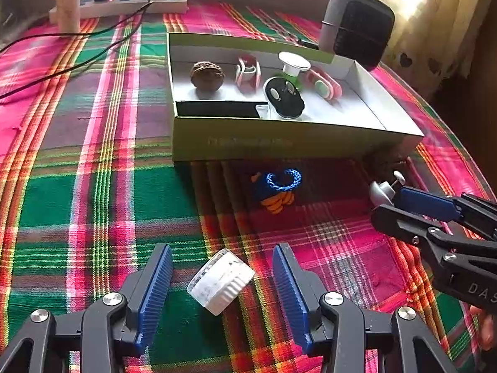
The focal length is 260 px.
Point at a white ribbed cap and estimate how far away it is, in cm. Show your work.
Pixel: (221, 282)
Edges: (202, 266), (237, 296)
Span in the image = √((237 − 202)² + (296 − 266)²) = 46 px
Real span ≈ 1.9 cm
Distance = focal length × real span ÷ span in the image = 260 × 1.9 ÷ 46 = 10.7 cm
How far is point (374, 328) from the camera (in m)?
0.063
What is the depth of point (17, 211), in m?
0.122
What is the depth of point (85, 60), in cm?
23.4
